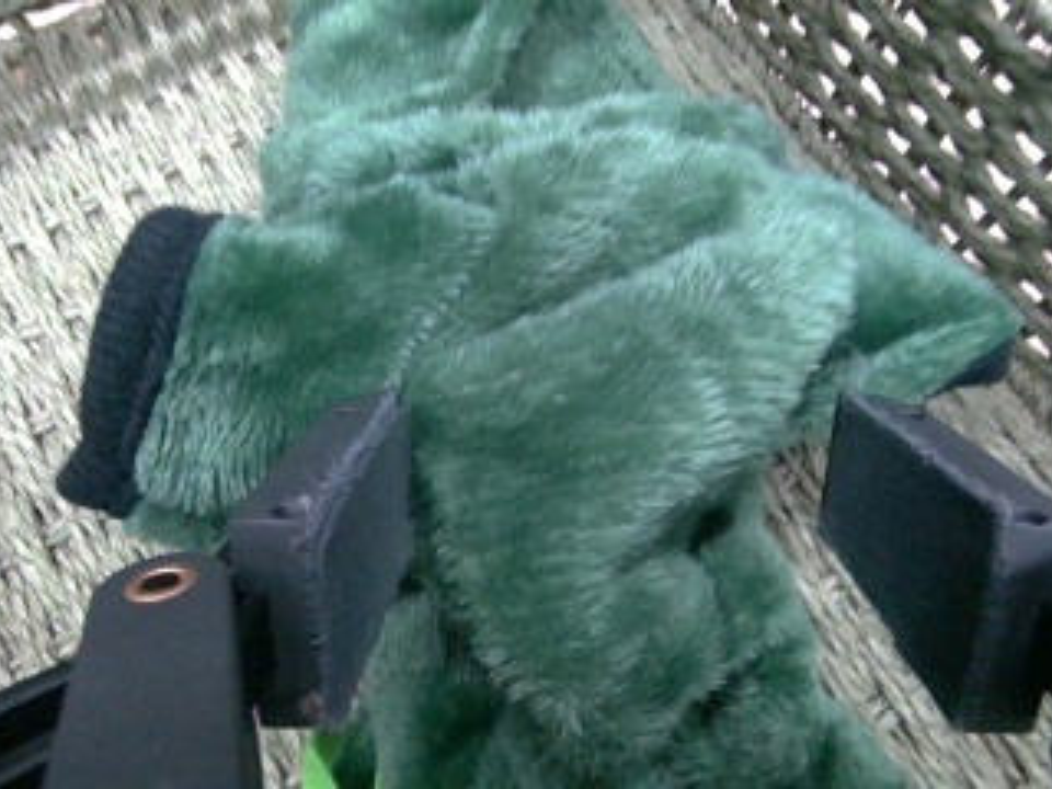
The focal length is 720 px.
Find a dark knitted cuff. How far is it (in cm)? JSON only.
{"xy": [129, 353], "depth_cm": 10.1}
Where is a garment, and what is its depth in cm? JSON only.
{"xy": [599, 379], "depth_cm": 9.8}
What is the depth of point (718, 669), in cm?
9.3
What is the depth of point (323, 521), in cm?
7.0
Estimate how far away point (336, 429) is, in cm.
8.6
